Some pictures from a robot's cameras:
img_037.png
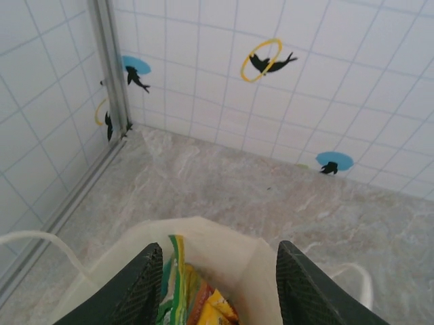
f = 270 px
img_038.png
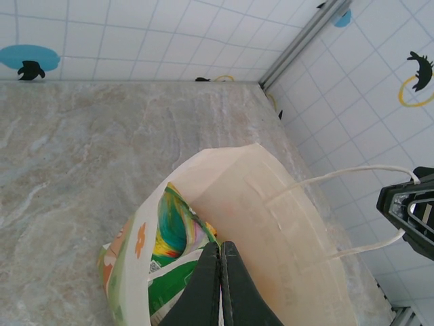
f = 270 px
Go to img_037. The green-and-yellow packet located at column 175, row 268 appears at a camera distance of 26.5 centimeters.
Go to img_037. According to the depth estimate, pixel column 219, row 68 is 57.0 centimeters from the camera.
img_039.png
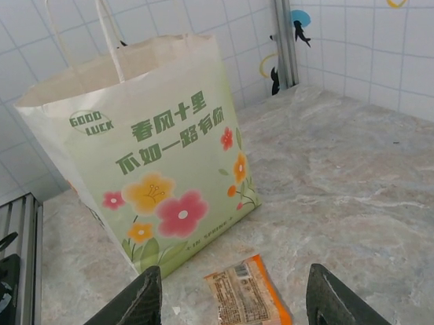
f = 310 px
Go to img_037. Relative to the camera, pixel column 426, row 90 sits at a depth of 49.1 centimeters.
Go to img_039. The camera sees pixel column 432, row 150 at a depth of 48.1 centimeters.
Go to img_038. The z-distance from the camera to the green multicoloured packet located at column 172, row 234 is 24.5 centimeters.
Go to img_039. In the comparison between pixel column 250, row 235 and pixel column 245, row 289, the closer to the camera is pixel column 245, row 289.
